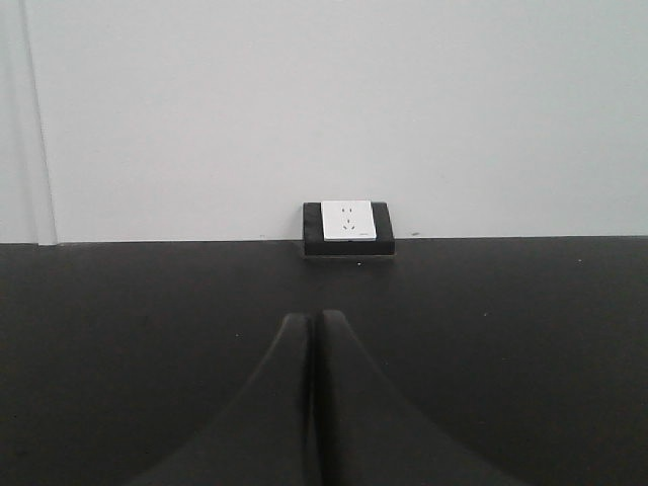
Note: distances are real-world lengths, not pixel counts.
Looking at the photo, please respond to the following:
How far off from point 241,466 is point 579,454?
1.331 ft

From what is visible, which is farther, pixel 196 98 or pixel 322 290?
pixel 196 98

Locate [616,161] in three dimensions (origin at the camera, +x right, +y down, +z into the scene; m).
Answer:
(0.525, -0.102, 0.880)

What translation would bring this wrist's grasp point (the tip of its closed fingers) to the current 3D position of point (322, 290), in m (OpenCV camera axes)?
(0.012, 0.066, 0.567)

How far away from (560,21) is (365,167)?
384mm

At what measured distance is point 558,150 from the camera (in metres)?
0.869

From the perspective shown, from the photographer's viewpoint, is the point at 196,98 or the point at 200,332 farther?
the point at 196,98

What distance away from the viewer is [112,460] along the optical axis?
369mm

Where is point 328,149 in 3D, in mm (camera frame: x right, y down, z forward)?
(25, -120, 848)

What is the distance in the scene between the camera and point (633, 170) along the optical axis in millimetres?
886

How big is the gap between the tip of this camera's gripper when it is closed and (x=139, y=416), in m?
0.356

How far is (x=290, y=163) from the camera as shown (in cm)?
85.0

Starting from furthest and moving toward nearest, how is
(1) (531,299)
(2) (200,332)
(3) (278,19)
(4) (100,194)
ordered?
1. (4) (100,194)
2. (3) (278,19)
3. (1) (531,299)
4. (2) (200,332)

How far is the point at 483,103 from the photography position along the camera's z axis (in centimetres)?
84.4

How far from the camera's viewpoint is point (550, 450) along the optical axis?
38.4cm

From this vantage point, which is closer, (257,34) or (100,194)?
(257,34)

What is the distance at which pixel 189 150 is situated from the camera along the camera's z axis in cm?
83.3

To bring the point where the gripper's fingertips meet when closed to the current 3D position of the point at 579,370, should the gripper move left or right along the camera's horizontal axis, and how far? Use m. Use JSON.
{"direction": "right", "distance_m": 0.257}

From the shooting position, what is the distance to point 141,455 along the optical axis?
0.378m

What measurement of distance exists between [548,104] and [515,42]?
0.120 m

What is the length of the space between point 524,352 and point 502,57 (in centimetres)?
51.0

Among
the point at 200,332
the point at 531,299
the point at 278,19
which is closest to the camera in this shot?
the point at 200,332

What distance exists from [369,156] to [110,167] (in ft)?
1.414

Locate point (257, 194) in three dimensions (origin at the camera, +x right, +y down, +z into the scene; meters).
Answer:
(-0.097, -0.043, 0.862)

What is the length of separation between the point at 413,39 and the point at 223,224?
438 mm

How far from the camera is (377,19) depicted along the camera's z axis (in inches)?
31.12

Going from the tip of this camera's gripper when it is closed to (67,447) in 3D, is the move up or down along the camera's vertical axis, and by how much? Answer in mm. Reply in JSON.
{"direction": "down", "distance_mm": 142}
